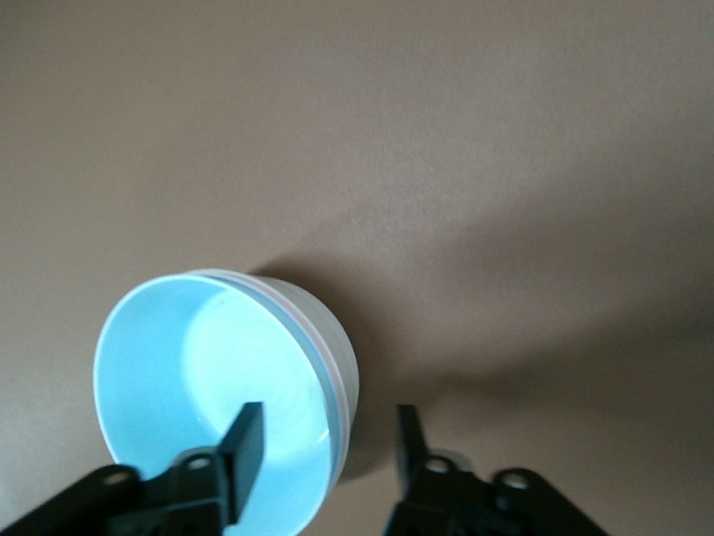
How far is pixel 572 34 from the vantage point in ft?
0.56

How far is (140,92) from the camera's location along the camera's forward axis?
0.24 m

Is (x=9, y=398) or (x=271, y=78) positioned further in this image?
(x=9, y=398)

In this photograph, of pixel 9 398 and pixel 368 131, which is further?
pixel 9 398

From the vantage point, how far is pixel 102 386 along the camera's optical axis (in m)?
0.19

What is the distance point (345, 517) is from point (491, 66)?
0.24 meters

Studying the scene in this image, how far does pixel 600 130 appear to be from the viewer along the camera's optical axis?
0.17 metres

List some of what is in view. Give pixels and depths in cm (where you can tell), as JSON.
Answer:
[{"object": "white bowl", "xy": [335, 335]}, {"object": "blue bowl", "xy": [201, 391], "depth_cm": 23.1}]

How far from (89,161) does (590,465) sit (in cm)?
31.7

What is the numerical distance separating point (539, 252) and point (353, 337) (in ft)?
0.32

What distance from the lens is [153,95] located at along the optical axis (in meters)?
0.24

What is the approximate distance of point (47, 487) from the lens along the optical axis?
0.32 m

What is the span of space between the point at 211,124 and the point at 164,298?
0.10m

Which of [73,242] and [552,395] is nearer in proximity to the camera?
[552,395]

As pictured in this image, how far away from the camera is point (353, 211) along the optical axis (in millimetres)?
211

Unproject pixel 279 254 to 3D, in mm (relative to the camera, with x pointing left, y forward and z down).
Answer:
(42, 227, -8)

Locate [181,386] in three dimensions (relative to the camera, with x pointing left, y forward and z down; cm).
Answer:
(9.4, 22.6, 6.2)

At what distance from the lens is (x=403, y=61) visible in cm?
19.3
